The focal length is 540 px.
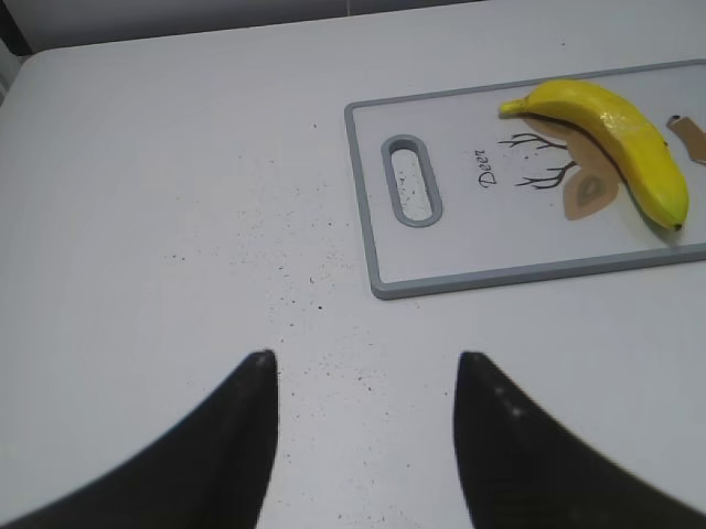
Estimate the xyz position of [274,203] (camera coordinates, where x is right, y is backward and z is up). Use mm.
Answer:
(-70, -464, 39)

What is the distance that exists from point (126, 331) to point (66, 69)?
0.370 meters

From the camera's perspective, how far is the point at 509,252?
0.410m

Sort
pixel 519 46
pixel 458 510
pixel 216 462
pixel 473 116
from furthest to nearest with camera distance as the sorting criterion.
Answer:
pixel 519 46
pixel 473 116
pixel 458 510
pixel 216 462

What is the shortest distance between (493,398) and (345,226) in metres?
0.352

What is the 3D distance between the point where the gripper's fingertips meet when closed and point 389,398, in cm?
24.1

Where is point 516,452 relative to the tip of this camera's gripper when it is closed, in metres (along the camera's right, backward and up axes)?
(0.022, 0.040, 0.002)

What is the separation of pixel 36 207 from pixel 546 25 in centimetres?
54.4

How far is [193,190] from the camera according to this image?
0.480 m

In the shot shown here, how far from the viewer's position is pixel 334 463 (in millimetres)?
329

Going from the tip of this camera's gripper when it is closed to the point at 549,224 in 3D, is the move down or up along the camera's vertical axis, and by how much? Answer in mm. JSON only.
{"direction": "up", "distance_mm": 52}

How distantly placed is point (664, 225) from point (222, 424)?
15.59 inches

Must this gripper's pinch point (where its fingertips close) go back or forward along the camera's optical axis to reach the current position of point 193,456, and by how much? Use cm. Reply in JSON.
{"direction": "back", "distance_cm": 4.3}

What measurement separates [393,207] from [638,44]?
13.23 inches

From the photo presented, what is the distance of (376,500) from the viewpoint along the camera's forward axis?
314 millimetres

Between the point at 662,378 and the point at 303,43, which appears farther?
the point at 303,43

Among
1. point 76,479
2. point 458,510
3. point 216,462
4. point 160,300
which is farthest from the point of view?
point 160,300

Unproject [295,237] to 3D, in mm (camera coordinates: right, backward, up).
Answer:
(-50, -439, 9)

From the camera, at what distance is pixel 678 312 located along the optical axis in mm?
375

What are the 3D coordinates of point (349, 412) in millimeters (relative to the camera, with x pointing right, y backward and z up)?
(-4, -347, -105)

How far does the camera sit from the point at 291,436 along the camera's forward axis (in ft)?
1.116

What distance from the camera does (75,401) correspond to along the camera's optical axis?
1.196ft

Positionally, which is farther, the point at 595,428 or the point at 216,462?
the point at 595,428

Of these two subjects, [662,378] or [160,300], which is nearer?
[662,378]

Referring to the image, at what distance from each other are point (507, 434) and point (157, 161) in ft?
1.586

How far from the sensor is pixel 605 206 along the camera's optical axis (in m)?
0.430

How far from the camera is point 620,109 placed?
44.4 cm
